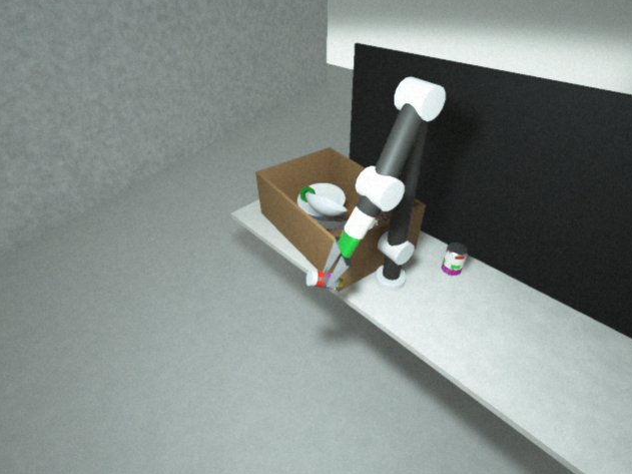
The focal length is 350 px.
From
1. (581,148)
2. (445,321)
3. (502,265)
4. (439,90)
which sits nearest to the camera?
(439,90)

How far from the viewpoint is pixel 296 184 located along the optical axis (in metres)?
1.682

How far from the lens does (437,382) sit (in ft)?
6.344

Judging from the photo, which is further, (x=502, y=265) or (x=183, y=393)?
(x=183, y=393)

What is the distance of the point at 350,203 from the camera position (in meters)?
1.704

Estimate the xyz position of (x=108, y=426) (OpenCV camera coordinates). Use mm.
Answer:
(-1048, 956, 1790)

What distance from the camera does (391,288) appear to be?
1.266 m

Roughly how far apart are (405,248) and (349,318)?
121.8cm

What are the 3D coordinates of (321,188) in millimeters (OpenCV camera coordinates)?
(22, -213, 1555)

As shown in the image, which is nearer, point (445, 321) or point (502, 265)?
point (445, 321)

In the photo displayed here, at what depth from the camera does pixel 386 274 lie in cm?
126.7

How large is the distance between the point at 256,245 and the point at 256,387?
119.2cm

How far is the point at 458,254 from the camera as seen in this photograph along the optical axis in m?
1.263

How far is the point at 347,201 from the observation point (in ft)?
5.634

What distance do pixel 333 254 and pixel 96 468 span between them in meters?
1.598

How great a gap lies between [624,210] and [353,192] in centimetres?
101.6

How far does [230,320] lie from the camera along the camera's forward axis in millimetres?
2278
